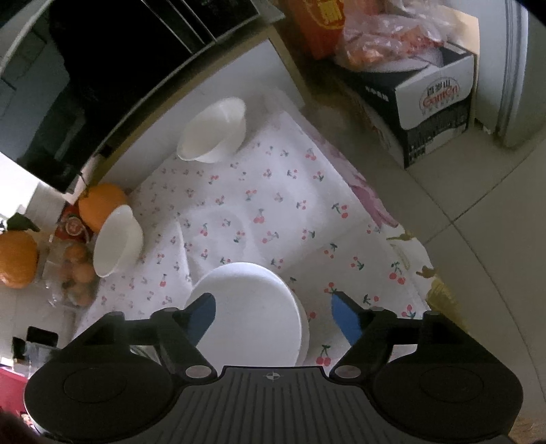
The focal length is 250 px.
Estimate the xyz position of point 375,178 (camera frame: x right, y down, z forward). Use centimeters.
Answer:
(24.8, -13.9, 57.4)

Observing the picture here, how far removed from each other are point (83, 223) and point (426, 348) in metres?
0.552

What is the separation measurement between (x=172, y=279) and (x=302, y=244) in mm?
172

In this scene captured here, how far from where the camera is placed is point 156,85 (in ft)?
0.972

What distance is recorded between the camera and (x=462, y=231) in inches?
17.06

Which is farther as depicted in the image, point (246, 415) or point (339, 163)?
point (339, 163)

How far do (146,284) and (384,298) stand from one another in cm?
29.6

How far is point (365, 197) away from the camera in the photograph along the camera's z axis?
227 mm

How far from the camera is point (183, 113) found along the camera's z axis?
15.17 inches

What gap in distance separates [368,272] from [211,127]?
0.300m

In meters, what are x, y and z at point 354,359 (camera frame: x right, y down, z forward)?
(0.022, 0.034, 0.061)

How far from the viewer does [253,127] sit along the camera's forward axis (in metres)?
0.339

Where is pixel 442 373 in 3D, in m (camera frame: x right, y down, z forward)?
(0.043, 0.035, 0.047)

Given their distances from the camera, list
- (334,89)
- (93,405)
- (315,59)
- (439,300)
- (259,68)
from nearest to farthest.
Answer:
(93,405) → (439,300) → (259,68) → (315,59) → (334,89)

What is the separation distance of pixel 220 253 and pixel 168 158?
25.3 cm

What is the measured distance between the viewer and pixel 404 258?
0.186 meters

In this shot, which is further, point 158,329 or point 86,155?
point 86,155

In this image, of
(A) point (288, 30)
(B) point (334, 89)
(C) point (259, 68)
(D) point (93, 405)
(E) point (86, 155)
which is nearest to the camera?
(D) point (93, 405)

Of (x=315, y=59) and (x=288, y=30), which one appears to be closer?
(x=288, y=30)

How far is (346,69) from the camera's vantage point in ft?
1.447

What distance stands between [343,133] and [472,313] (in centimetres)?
51.8

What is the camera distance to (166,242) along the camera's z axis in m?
0.327

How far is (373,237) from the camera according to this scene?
0.202 m
